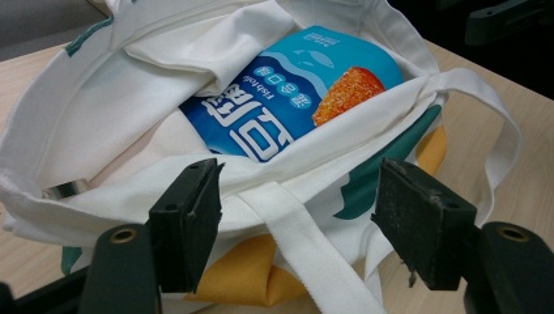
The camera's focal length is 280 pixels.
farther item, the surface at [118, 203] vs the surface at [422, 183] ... The surface at [118, 203].
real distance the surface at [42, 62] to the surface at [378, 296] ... 17.4 inches.
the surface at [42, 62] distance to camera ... 13.7 inches.
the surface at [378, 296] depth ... 7.1 inches.
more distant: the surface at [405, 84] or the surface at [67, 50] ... The surface at [405, 84].
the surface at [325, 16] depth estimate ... 12.1 inches.
